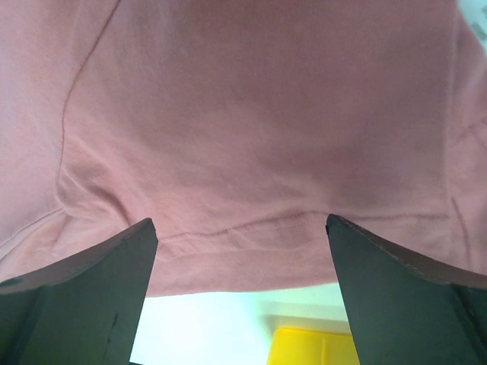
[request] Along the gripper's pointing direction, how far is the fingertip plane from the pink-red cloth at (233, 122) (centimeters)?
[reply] Depth-wise, along the approach, the pink-red cloth lies in front of the fingers by 4 cm.
